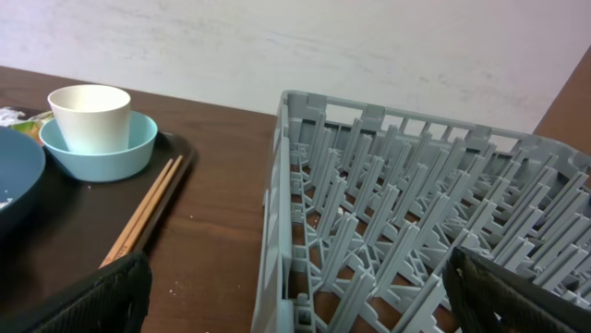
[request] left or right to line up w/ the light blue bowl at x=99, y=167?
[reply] left
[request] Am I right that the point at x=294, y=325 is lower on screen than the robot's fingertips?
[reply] yes
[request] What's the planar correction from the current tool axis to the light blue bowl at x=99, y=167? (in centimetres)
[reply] left by 21.2, then down by 6.6
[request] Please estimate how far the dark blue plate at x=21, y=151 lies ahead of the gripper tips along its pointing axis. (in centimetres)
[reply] 20.9
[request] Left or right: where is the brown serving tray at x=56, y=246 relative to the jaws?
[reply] left
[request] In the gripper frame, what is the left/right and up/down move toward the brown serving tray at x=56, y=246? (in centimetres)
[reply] left by 21.0, then down by 10.3
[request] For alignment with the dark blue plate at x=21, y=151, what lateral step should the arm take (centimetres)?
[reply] left by 28.0
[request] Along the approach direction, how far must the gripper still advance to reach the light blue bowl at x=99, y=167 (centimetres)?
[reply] 22.0
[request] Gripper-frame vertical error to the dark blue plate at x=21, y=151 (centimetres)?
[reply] down by 4.2
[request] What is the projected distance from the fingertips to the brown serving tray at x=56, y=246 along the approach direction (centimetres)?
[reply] 13.5
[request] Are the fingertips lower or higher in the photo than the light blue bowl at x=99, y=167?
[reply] lower
